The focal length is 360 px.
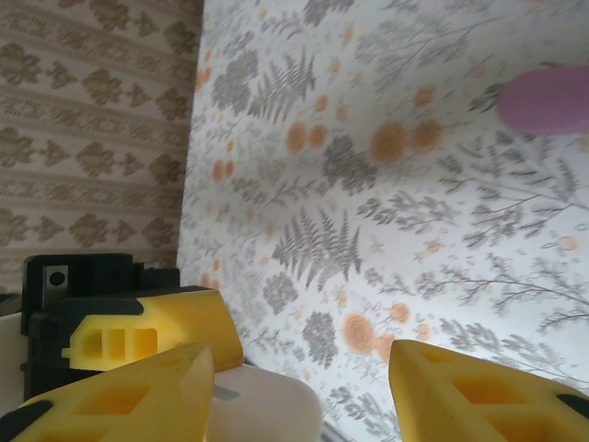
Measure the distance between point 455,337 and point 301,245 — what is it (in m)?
0.210

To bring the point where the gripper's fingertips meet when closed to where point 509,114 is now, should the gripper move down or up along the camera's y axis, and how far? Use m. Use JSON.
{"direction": "up", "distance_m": 0.109}

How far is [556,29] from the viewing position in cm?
24.7

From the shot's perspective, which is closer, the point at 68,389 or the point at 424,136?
the point at 68,389

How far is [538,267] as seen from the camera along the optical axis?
248mm

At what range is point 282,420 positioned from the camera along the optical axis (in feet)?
0.305

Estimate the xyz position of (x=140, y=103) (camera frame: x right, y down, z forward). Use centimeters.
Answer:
(-32.5, -24.2, 73.9)

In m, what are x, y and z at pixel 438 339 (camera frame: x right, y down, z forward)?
(0.119, 0.100, 0.302)

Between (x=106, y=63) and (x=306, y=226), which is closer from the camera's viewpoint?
(x=306, y=226)

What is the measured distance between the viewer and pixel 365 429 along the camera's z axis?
35.5 centimetres

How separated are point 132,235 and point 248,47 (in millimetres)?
457

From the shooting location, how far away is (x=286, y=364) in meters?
0.457

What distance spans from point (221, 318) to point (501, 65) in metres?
0.281

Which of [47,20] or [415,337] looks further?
[47,20]

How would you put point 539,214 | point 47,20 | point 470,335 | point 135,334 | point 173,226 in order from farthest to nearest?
1. point 173,226
2. point 47,20
3. point 470,335
4. point 539,214
5. point 135,334

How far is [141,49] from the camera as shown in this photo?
72.6 cm

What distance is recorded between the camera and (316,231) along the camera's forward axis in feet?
1.402

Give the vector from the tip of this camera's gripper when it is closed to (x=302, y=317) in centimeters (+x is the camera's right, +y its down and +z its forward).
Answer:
(0.5, 8.2, 34.6)

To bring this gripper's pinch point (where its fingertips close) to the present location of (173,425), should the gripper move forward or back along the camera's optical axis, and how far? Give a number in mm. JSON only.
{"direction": "back", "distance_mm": 26}

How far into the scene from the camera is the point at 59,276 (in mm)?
159

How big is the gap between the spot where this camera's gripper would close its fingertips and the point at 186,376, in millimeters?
31

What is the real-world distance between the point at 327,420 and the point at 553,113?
0.361 metres

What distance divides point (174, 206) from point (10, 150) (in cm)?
30.9

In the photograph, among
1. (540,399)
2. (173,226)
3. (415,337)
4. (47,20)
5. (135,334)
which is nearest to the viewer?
(540,399)

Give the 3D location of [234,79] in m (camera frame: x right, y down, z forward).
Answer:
(-0.106, -0.237, 0.603)

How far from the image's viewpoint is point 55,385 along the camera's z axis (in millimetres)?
147

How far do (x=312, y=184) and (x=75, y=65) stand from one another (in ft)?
1.787
